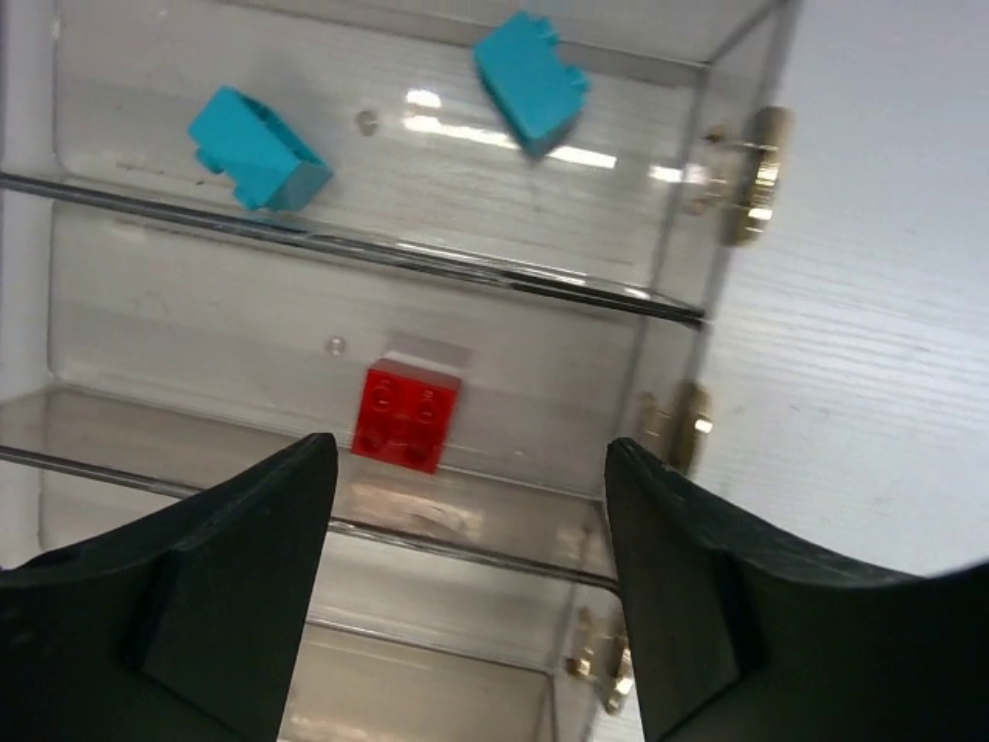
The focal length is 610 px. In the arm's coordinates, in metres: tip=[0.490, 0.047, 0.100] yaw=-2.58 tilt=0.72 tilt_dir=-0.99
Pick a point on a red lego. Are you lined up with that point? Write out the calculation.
Red lego: pixel (408, 411)
Where the gripper would land, going straight down: (478, 393)
Error right in the picture ≈ -0.023 m
Error up in the picture ≈ -0.003 m
Picture right, in the arm's axes = (cos(yaw), sin(yaw)) = (cos(-2.58), sin(-2.58)) = (-0.846, -0.533)
Picture up, in the arm's axes = (-sin(yaw), cos(yaw)) = (0.533, -0.846)
Move = error right · picture right + error up · picture up = -0.023 · (-0.846, -0.533) + (-0.003) · (0.533, -0.846) = (0.018, 0.015) m
New position = tip + move = (0.490, 0.047) + (0.018, 0.015) = (0.508, 0.062) m
Length of the move = √(0.018² + 0.015²) = 0.023 m
Lined up (within 0.02 m)? 0.023 ≥ 0.02, so no
